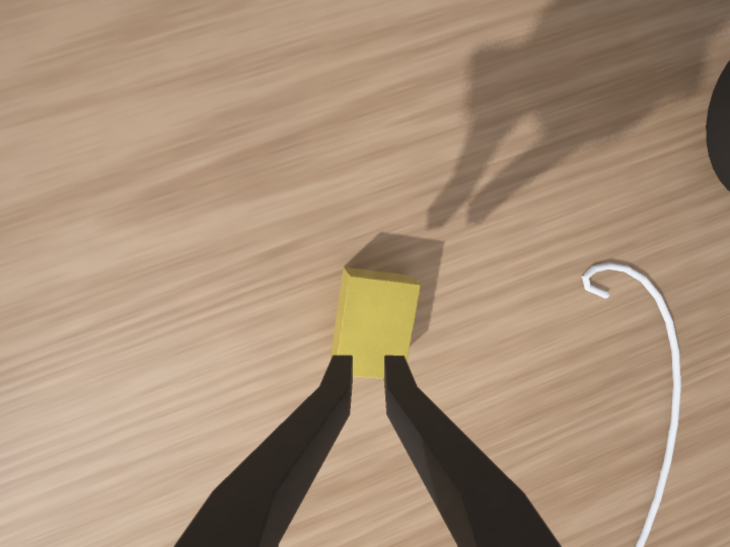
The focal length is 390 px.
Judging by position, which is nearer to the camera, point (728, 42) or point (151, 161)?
point (151, 161)

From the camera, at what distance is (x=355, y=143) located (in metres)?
0.17

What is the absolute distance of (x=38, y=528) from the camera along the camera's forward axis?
18.0 cm

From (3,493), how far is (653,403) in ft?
1.09

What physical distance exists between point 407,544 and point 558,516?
9.2 cm

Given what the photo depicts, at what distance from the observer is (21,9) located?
144 millimetres

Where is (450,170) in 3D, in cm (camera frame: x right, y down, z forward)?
(4.0, -4.8, 18.2)

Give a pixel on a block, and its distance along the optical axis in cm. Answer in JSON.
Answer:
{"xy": [374, 318], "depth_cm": 16.6}

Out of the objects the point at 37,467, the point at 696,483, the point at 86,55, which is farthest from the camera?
the point at 696,483

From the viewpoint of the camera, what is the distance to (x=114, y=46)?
0.15m

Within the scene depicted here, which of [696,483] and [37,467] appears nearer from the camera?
[37,467]

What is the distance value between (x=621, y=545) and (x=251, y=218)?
0.29 meters

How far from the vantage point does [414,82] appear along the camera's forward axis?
0.17 m

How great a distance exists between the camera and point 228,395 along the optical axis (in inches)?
7.23

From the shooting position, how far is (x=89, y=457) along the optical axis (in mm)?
178

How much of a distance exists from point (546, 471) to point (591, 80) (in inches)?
8.17

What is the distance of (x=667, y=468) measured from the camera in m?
0.23

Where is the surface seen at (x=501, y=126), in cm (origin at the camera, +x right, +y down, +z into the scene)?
(6.3, -6.9, 18.2)
